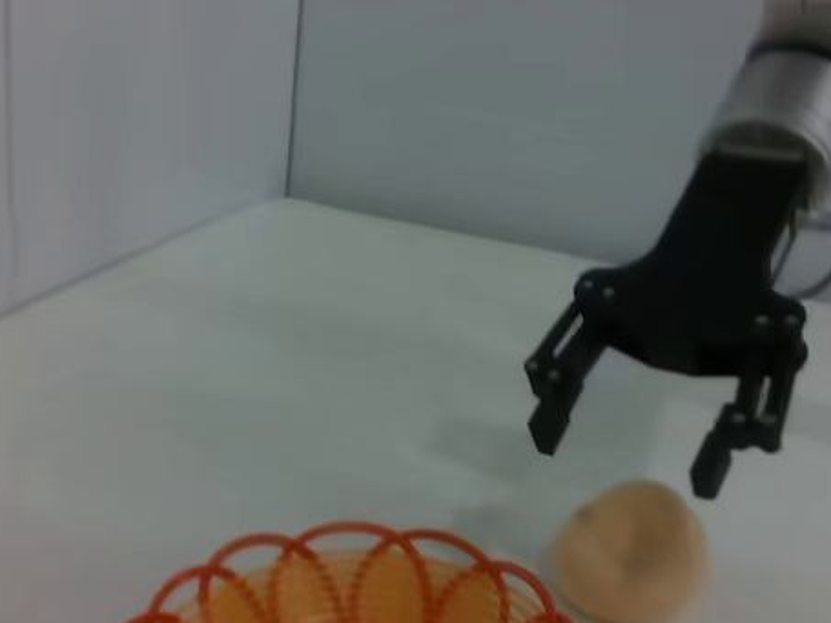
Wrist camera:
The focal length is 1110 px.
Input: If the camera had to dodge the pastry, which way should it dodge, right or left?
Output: Left
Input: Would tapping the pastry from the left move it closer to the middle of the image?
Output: No
